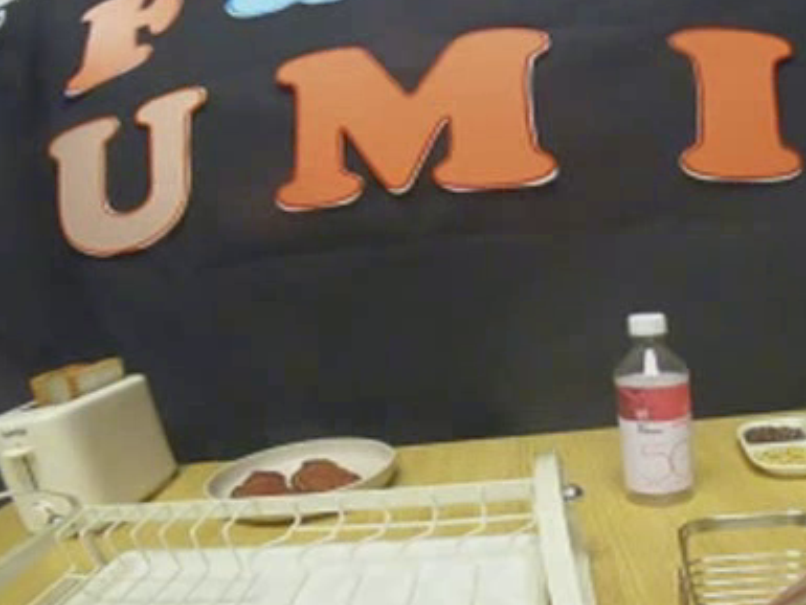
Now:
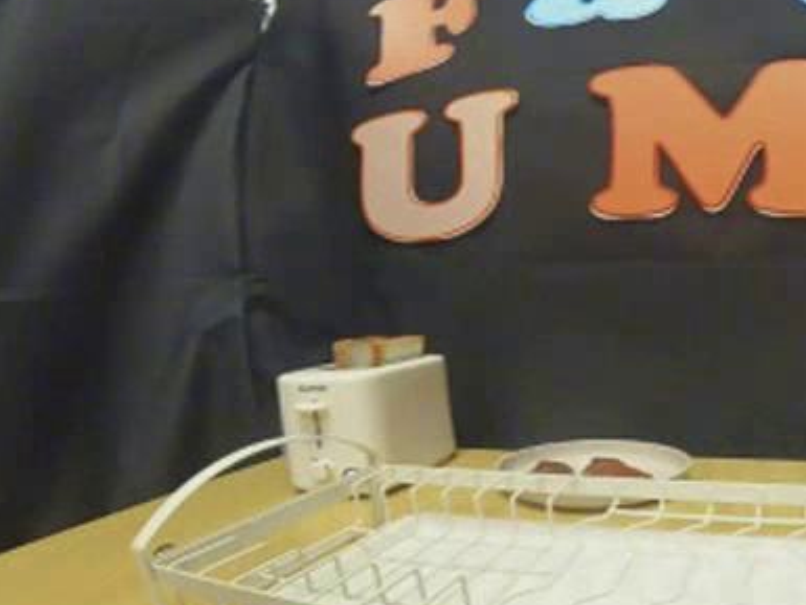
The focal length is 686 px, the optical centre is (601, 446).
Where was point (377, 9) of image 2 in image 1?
[90, 14]
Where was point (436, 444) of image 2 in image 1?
[153, 466]
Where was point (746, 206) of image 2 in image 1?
[432, 184]
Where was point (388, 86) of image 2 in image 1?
[85, 95]
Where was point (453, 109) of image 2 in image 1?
[143, 113]
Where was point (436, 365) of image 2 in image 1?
[136, 386]
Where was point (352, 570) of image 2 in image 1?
out of view
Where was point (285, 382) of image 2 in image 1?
out of view
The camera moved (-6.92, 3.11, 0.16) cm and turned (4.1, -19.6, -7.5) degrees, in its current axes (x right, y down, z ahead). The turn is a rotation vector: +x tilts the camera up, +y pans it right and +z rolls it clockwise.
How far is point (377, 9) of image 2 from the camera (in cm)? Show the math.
Match in image 1: (90, 14)
Lens distortion: too large to triangulate
Depth ≈ 85.9 cm
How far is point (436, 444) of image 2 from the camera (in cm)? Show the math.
Match in image 1: (153, 466)
Lens distortion: too large to triangulate
Depth ≈ 78.9 cm
